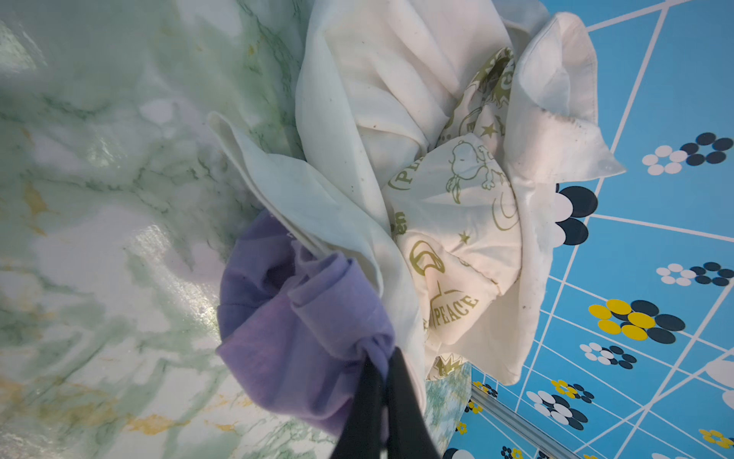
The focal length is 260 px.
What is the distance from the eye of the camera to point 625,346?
0.48 metres

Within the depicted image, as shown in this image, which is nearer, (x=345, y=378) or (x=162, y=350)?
(x=345, y=378)

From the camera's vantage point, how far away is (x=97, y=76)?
116 mm

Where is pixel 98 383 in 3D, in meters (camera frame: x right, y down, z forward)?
(-0.155, 0.087, 0.140)

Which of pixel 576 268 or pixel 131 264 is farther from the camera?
pixel 576 268

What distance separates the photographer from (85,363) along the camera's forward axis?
0.13m

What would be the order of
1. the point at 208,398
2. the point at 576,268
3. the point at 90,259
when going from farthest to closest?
the point at 576,268
the point at 208,398
the point at 90,259

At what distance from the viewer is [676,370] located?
17.51 inches

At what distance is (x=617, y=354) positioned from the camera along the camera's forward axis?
1.646ft

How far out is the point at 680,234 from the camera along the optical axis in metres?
0.35

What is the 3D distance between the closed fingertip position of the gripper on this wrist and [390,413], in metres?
0.03

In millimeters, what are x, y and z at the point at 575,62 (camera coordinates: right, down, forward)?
(169, -124, 226)

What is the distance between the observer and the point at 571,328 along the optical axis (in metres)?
0.54

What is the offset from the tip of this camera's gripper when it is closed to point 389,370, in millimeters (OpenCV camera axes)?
(3, -5, -15)

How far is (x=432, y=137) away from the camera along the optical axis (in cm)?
21.8

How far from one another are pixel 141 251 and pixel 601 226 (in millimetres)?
550

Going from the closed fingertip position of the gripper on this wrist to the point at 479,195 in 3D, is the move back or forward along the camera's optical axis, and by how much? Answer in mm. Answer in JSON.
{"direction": "forward", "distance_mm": 73}

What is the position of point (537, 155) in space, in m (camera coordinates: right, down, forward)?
(0.102, -0.035, 0.169)

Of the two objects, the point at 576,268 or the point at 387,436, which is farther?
the point at 576,268

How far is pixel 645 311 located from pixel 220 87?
2.117ft

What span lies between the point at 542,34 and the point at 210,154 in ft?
0.82

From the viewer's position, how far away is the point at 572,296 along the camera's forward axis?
501 mm

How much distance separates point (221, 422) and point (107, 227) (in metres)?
0.16

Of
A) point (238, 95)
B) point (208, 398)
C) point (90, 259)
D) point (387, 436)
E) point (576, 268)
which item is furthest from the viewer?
point (576, 268)

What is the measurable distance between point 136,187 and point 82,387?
4.05 inches

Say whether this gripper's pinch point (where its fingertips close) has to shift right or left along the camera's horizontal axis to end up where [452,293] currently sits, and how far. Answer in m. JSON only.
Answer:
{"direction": "right", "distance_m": 0.048}

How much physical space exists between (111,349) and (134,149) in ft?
0.34
